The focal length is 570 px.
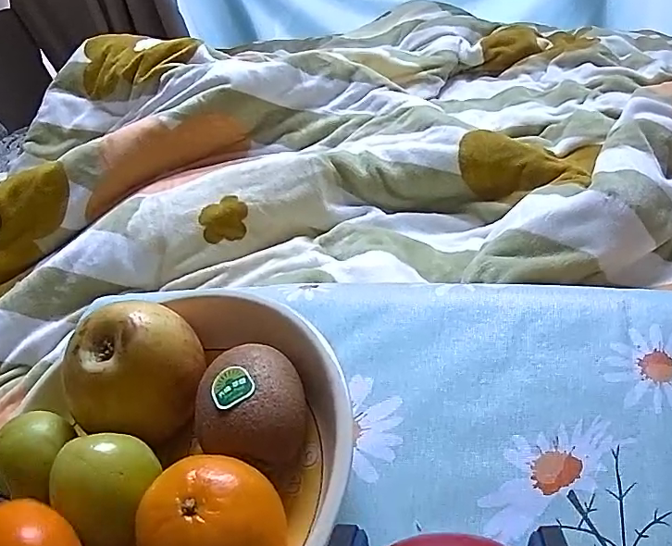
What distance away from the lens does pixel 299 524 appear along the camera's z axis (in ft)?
0.69

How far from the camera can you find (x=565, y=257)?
0.47 meters

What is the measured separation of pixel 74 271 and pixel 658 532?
73.4 cm

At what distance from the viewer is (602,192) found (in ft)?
1.63

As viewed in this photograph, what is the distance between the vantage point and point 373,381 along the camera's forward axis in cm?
26.7

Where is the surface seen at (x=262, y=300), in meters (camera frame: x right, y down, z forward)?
(-0.036, 0.012, 0.275)

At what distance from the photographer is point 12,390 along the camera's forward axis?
649 mm

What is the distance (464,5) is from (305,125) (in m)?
0.72

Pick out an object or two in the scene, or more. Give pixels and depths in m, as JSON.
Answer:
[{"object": "rumpled striped floral quilt", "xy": [441, 177], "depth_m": 0.668}, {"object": "cream bowl", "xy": [330, 417], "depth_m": 0.222}]

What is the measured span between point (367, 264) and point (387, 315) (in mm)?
269

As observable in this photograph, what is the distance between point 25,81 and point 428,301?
152.2 centimetres

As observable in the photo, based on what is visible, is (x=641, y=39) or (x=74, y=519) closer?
(x=74, y=519)

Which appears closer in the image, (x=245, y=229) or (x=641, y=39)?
(x=245, y=229)

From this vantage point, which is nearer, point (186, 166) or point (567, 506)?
point (567, 506)

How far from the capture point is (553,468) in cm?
20.8

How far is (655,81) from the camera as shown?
0.77 metres

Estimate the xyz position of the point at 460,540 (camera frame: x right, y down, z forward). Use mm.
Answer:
(23, 51, 99)

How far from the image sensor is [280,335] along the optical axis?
0.26 m
